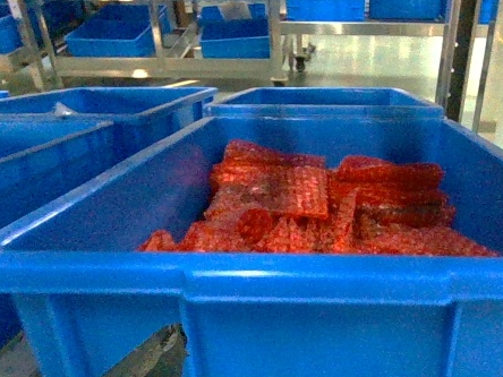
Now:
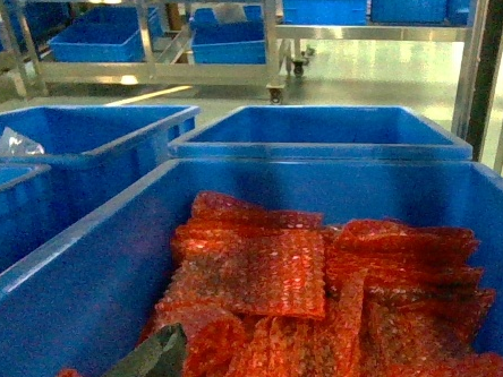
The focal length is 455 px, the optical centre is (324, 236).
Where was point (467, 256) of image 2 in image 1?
[435, 183]
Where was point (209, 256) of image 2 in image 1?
[240, 184]
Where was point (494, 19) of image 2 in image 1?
[468, 9]
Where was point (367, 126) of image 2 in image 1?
[363, 104]
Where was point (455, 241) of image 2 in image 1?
[427, 172]
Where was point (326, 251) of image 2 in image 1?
[329, 180]
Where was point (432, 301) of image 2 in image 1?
[407, 214]
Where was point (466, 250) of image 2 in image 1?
[434, 179]
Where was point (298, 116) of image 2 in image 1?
[303, 95]
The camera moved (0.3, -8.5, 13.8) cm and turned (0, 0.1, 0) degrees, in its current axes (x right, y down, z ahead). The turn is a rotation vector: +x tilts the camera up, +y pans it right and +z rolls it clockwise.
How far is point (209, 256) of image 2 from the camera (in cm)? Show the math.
Match in image 1: (240, 184)
Lens distortion: small
Corrected for the turn = (240, 184) rotated by (0, -0.1, 0) degrees = (239, 184)
Disparity in y = 184 - 256 = -72 px
Pixels from centre = 184 - 236 = -52 px
Depth = (focal length * move down - pixels from centre * move ahead) / disparity = (455 * (-8.5) - (-52) * 13.8) / (-72) = (-3867.5 - (-717.6)) / (-72) = -3149.9 / (-72) = 43.7 cm
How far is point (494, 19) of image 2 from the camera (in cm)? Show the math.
Match in image 1: (468, 9)
Lens distortion: small
Corrected for the turn = (468, 9) rotated by (0, -0.1, 0) degrees = (467, 9)
Disparity in x = 467 - 494 = -27 px
Pixels from centre = 467 - 324 = 143 px
Depth = (focal length * move right - pixels from centre * move ahead) / disparity = (455 * 0.3 - 143 * 13.8) / (-27) = (136.5 - 1973.4) / (-27) = -1836.9 / (-27) = 68.0 cm
